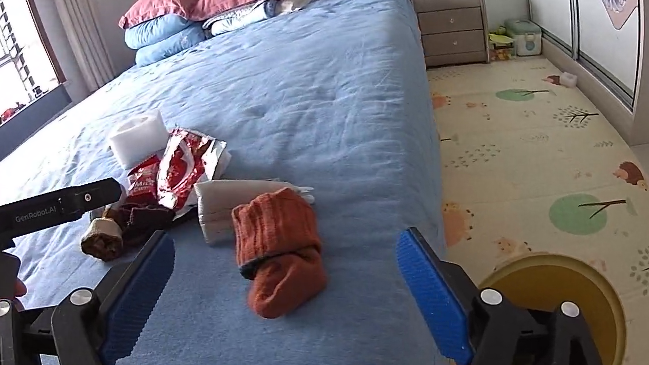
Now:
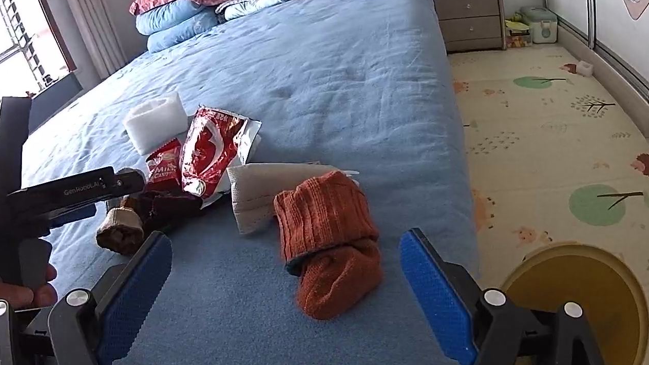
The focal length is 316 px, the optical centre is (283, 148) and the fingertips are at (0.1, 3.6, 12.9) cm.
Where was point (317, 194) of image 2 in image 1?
[267, 208]
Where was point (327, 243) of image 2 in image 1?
[273, 251]
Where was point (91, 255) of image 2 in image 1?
[75, 261]
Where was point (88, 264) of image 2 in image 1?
[73, 269]
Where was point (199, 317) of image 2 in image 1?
[167, 315]
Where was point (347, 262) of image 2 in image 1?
[290, 268]
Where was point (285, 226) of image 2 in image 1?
[240, 235]
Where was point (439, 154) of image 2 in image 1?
[393, 170]
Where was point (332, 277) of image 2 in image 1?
[276, 281]
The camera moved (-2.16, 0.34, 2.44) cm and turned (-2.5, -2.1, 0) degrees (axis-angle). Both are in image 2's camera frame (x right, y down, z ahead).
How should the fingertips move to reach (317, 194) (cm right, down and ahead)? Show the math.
In image 1: (267, 208)
Lens distortion: small
Corrected for the turn = (267, 208) rotated by (2.5, 2.1, 0) degrees = (279, 194)
Parallax in x = 279 - 317 = -38 px
Pixels from centre = 279 - 283 = -4 px
Depth = (focal length * move right - pixels from centre * move ahead) / parallax = (316 * (-2.16) - (-4) * 2.44) / (-38) = (-682.56 - (-9.76)) / (-38) = -672.8 / (-38) = 17.7 cm
Right of the camera = (x - centre x) * depth / focal length = (317 - 283) * 17.7 / 316 = 1.9 cm
Down from the camera = (y - centre y) * depth / focal length = (194 - 148) * 17.7 / 316 = 2.6 cm
Offset = (right, down, depth) - fingertips = (1.9, 2.6, 17.7) - (0.1, 3.6, 12.9) = (1.8, -1.0, 4.8) cm
Would the fingertips close on that exact spot? no
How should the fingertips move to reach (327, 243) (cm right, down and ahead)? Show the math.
In image 1: (273, 251)
Lens distortion: too large to triangulate
Depth by eye ~ 15.1 cm
Right of the camera ~ 2.2 cm
Down from the camera ~ 4.7 cm
Offset = (right, down, depth) - fingertips = (2.2, 4.7, 15.1) - (0.1, 3.6, 12.9) = (2.1, 1.1, 2.2) cm
Would the fingertips close on that exact spot? no
